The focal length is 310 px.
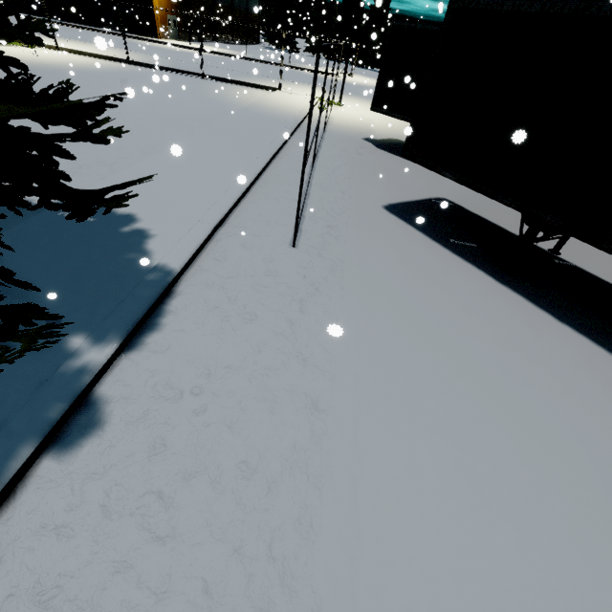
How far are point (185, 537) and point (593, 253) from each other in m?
10.7

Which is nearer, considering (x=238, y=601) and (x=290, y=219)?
(x=238, y=601)

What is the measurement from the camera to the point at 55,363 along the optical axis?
3209 millimetres

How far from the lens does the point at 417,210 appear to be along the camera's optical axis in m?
8.53

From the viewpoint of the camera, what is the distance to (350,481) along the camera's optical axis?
301 centimetres

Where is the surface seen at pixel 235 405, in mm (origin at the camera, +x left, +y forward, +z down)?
(760, 3311, 1081)

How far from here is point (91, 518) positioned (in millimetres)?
2428

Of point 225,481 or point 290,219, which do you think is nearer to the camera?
point 225,481

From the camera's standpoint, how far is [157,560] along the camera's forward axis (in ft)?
7.52

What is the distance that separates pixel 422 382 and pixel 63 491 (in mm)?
3886

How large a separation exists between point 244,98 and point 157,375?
18.4 metres

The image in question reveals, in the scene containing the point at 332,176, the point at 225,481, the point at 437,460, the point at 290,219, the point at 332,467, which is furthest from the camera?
the point at 332,176

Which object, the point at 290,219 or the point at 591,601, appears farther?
the point at 290,219

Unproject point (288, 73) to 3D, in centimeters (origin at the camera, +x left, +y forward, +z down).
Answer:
(185, 3203, -2437)

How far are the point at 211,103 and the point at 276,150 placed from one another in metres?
7.62

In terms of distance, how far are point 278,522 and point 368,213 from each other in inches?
277

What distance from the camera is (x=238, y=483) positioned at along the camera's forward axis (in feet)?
9.06

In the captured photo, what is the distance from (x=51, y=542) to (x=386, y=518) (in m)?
2.71

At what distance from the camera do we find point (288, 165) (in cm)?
952

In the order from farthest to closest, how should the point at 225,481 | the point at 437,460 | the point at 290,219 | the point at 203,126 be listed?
the point at 203,126, the point at 290,219, the point at 437,460, the point at 225,481

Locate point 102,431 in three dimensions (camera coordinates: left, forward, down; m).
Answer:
(1.94, 2.92, 1.20)

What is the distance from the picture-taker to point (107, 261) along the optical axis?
4590mm

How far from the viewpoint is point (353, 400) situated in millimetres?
3699
